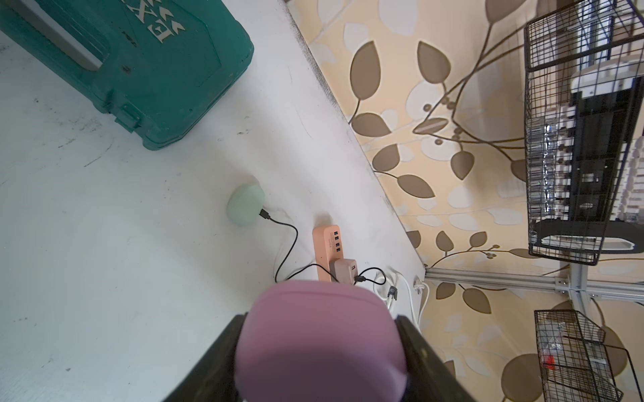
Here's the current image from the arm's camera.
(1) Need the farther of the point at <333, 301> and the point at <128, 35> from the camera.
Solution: the point at <128, 35>
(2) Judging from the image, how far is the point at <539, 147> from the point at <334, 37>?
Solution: 411 mm
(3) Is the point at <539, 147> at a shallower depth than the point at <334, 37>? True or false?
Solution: true
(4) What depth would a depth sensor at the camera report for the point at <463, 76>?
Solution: 433 mm
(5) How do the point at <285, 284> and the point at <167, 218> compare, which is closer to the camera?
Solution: the point at <285, 284>
